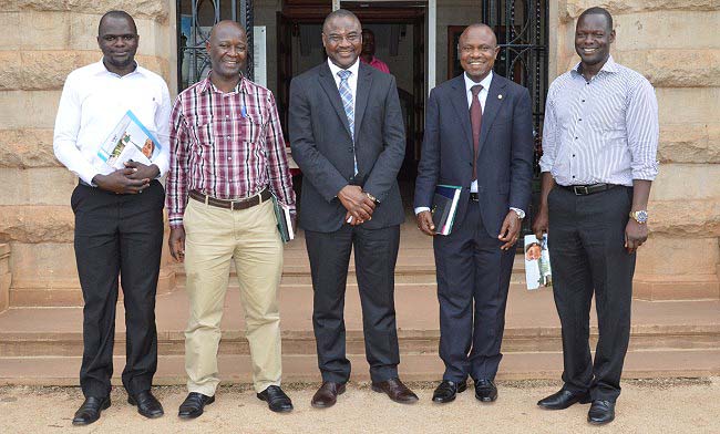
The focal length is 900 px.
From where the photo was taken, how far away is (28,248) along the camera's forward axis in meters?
6.68

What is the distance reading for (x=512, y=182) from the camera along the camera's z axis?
482cm

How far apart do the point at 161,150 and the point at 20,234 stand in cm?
242

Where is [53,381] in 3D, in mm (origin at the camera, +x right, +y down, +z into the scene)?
(-1811, 973, 5340)

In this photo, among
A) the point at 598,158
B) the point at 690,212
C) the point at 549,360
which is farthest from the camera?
the point at 690,212

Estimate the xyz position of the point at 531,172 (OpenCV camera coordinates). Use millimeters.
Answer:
(914, -240, 4824)

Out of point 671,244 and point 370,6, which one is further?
point 370,6

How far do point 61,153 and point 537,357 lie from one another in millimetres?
3100

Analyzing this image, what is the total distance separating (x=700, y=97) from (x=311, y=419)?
3821mm

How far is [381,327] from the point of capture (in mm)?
4926

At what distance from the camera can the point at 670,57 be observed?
6.51 meters

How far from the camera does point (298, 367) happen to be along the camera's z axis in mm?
5504

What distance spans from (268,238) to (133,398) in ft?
3.78

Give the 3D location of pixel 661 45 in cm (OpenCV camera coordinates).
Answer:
(219, -124, 656)

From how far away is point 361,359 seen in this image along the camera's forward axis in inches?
223

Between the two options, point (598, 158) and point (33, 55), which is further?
point (33, 55)

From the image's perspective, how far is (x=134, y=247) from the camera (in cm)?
465

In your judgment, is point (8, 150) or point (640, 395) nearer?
point (640, 395)

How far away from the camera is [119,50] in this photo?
4.54 metres

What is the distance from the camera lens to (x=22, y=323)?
19.8ft

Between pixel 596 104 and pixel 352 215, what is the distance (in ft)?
4.41

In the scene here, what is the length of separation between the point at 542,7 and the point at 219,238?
3909mm

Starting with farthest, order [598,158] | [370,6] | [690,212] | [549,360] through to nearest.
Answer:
1. [370,6]
2. [690,212]
3. [549,360]
4. [598,158]
